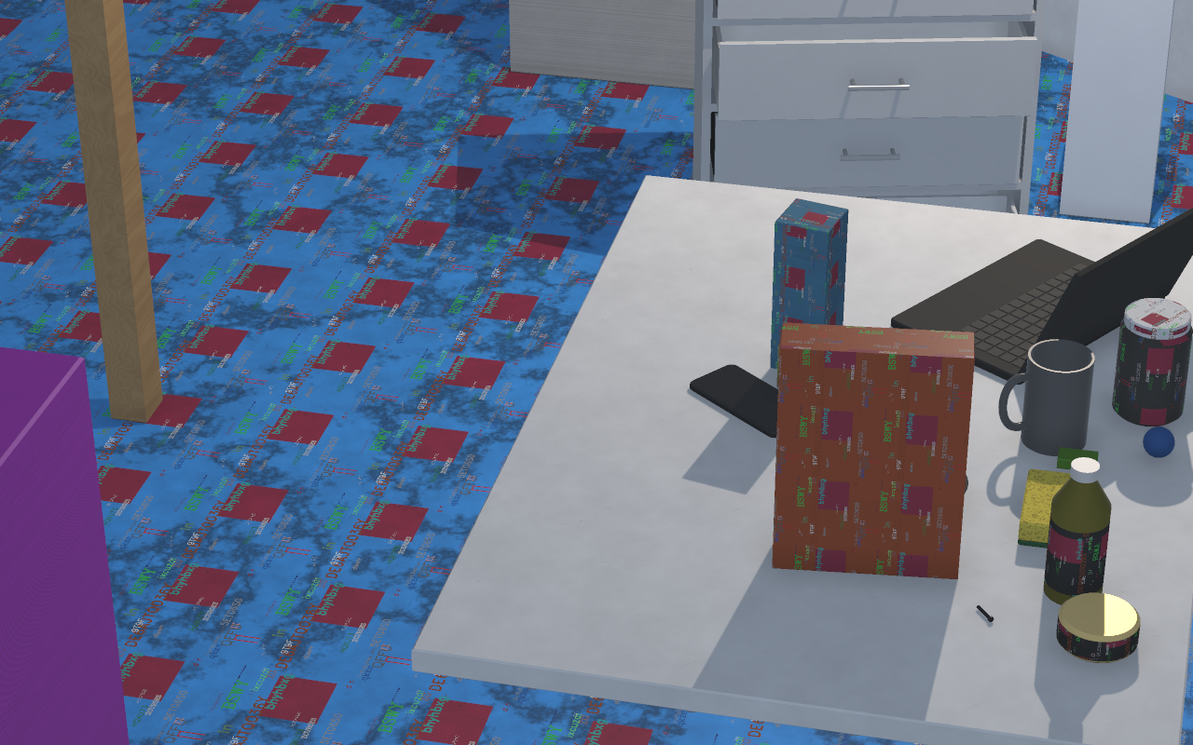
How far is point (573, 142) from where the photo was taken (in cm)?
563.8

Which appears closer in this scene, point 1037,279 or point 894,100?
point 1037,279

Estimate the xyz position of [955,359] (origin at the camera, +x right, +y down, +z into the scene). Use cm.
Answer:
(37.2, -1.3, 287.7)

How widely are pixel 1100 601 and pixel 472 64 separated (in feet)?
10.718

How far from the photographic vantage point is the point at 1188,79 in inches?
226.97

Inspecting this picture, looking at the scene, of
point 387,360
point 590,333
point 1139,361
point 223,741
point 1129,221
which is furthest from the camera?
point 1129,221

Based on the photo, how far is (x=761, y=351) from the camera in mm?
3438

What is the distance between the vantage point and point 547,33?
5.857 m

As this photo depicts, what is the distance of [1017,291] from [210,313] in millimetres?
1947

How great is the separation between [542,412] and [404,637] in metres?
0.971

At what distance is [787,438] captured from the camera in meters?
2.949

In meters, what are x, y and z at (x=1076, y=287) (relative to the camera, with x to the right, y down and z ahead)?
(0.561, -0.100, 3.244)

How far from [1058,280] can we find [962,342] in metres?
0.697

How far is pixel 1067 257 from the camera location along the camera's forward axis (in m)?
3.618

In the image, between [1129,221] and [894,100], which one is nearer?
[894,100]

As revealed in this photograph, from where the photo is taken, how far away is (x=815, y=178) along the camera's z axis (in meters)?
5.046

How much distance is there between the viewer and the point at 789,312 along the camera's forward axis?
3352 millimetres
